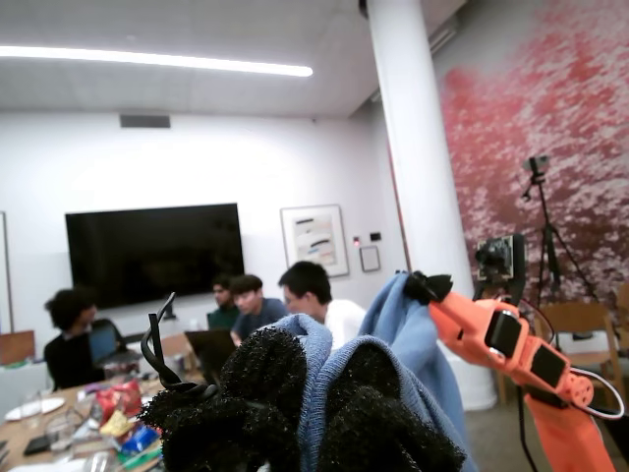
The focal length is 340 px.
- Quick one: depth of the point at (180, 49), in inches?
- That's 90.0 inches.
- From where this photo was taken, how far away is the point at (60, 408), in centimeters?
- About 129.7 centimeters from the camera.
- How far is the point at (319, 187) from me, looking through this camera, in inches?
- About 128.2 inches.
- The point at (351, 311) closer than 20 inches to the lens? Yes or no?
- No
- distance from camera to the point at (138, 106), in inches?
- It's about 111.7 inches away.
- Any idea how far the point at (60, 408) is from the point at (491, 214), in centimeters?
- About 241.5 centimeters apart.
